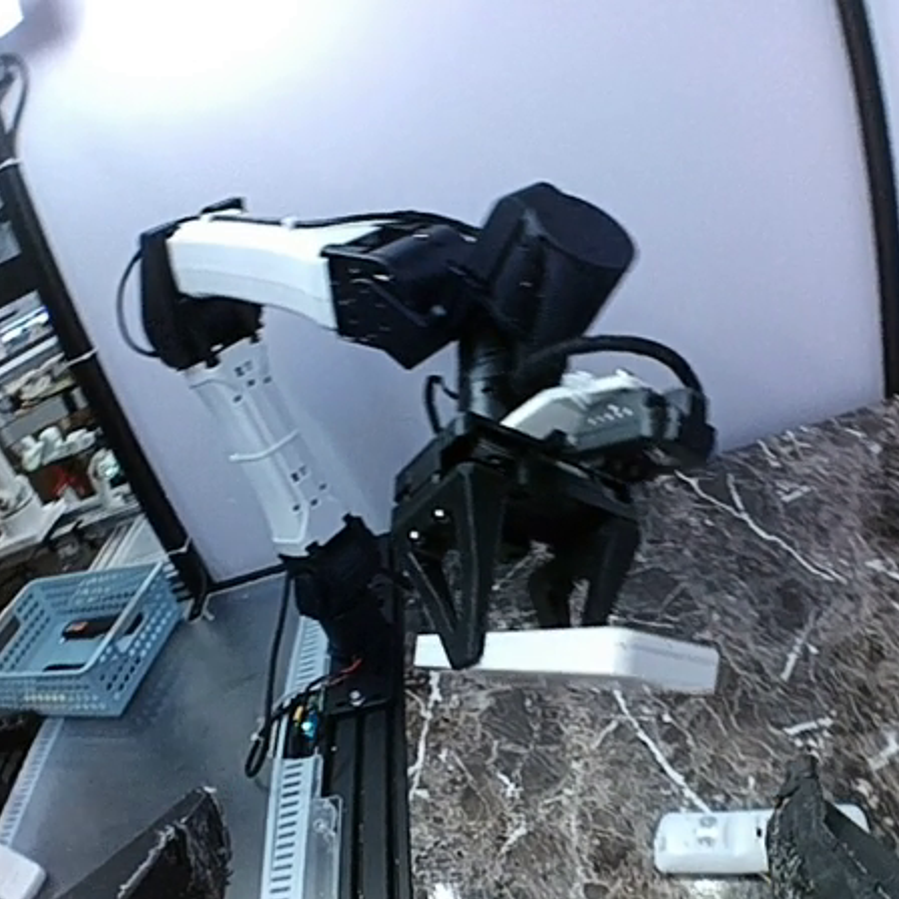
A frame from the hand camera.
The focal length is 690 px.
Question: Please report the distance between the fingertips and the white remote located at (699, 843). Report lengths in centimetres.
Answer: 37.5 cm

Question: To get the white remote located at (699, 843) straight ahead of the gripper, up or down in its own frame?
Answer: down

